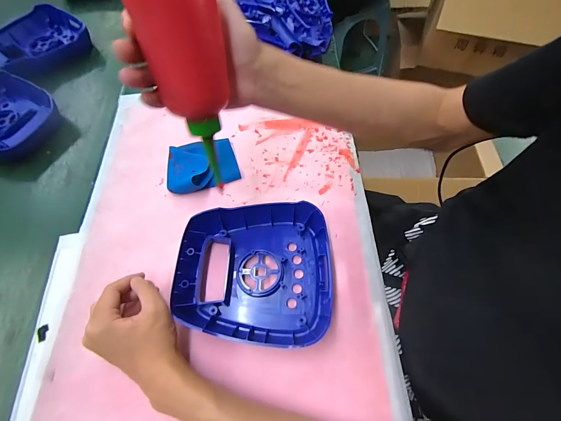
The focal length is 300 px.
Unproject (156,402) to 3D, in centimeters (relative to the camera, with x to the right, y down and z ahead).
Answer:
(-11.7, 18.1, 28.0)

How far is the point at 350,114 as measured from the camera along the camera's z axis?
32.1 cm

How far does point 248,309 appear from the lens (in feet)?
1.14

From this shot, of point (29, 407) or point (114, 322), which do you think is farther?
point (29, 407)

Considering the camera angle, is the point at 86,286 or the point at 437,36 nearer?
the point at 86,286

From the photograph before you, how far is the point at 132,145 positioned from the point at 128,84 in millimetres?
289

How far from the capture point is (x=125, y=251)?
397mm

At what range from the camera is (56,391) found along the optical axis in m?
0.32

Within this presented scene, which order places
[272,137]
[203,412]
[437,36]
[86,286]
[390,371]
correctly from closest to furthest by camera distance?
[203,412]
[390,371]
[86,286]
[272,137]
[437,36]

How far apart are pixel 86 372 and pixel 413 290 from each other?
39.3 cm

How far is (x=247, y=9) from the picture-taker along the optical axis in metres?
0.54

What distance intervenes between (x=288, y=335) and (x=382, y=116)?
0.870ft

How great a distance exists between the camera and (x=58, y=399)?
0.32 m

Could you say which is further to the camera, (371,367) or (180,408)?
(371,367)

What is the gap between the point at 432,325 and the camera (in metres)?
0.31

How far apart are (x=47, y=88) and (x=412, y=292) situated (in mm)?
719

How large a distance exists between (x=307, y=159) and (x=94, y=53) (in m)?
0.53

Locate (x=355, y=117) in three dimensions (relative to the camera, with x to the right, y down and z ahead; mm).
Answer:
(82, -102, 324)

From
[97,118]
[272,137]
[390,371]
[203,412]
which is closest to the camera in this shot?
[203,412]

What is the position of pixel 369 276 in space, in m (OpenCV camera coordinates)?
(0.109, 0.080, 0.363)

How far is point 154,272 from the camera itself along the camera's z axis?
0.38m

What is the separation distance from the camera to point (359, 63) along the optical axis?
1760 millimetres

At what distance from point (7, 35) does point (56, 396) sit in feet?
2.35
